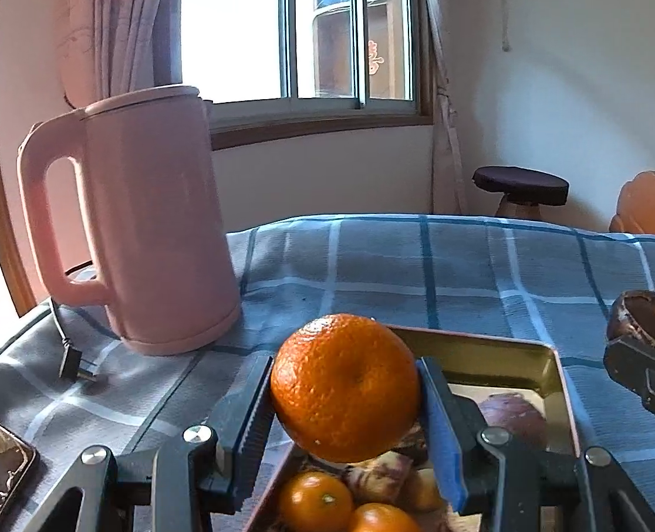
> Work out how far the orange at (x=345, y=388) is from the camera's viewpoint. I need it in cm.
~9.3 cm.
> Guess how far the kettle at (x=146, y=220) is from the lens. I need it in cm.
~26.4 cm.
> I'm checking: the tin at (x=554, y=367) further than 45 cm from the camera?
No.
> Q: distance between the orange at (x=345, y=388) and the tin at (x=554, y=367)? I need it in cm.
~18.6 cm.
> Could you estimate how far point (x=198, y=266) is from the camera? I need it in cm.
~30.4 cm.
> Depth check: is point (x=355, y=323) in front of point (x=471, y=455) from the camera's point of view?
No.
